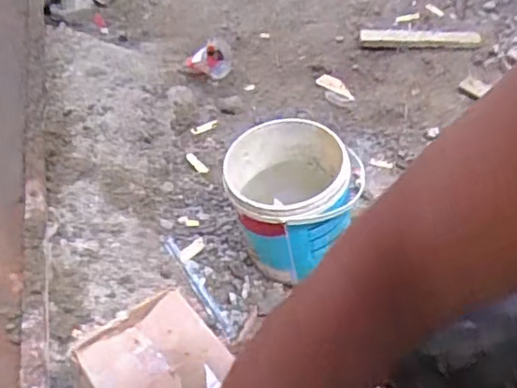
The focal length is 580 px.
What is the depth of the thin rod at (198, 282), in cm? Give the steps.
Endpoints: (166, 238), (231, 335)
Physical size ≈ 18.0 cm
Size in the image = √((231 - 166)² + (335 - 238)²) = 117 px
Distance = focal length × physical size / size in the image = 580 × 18.0 / 117 = 89.2 cm
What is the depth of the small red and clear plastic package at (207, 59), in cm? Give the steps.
Endpoints: (183, 63), (230, 63)
Physical size ≈ 10.3 cm
Size in the image = 230 - 183 = 47 px
Distance = focal length × physical size / size in the image = 580 × 10.3 / 47 = 127.1 cm
